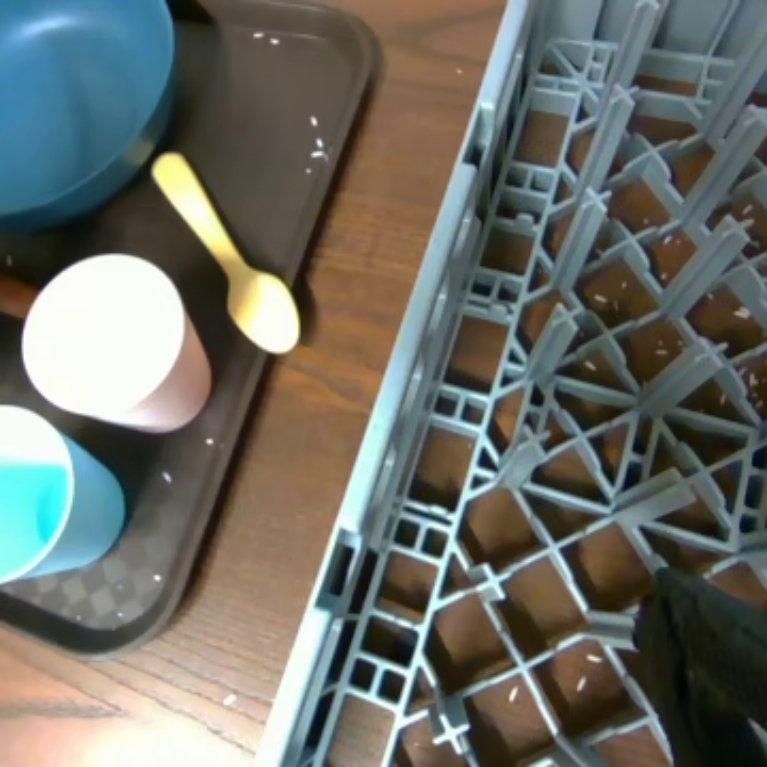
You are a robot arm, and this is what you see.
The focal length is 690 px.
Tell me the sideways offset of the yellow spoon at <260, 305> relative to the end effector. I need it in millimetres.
15 to the left
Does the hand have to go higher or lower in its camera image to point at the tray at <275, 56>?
up
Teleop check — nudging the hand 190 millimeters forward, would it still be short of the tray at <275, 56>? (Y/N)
Y.
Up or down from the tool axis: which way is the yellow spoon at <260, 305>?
down
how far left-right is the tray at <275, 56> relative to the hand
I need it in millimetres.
9 to the left
